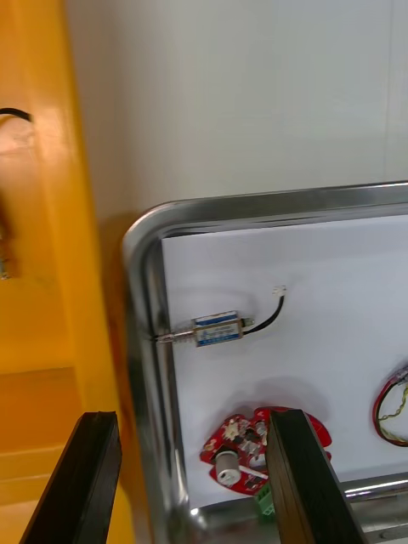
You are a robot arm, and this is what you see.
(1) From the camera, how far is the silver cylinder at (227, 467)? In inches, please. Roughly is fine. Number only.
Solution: 9
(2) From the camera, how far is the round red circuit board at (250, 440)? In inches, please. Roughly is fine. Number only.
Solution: 9
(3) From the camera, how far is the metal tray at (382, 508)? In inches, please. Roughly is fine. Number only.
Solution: 10
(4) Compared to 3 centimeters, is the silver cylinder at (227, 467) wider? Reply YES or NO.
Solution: NO
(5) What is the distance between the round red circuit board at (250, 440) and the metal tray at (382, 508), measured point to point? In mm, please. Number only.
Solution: 123
